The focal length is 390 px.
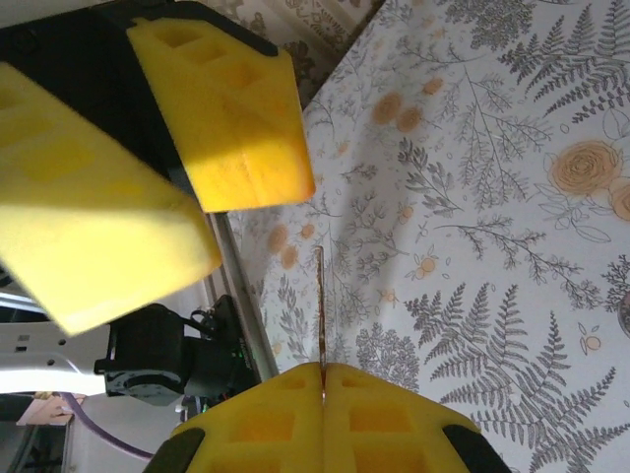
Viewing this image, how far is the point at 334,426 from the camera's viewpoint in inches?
2.51

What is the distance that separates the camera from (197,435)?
62mm

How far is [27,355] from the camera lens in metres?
0.323

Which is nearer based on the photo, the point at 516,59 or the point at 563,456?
the point at 563,456

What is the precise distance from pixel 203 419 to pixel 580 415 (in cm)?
23.8

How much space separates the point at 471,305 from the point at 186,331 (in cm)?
35.9

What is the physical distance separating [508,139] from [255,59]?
27.3 cm

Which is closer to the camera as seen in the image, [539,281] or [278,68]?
[278,68]

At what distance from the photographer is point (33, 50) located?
0.101 m

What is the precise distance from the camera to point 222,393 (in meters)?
0.424

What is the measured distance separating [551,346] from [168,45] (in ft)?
0.857

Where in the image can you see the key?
(320,297)

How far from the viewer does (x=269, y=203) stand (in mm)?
100

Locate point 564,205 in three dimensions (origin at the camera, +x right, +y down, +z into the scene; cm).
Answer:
(16.9, -2.1, 26.1)

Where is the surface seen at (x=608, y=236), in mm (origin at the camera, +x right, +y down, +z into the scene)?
(181, 0, 236)

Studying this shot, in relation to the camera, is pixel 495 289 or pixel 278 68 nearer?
pixel 278 68

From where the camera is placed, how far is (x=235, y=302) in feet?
1.673

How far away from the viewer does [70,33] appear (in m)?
0.105
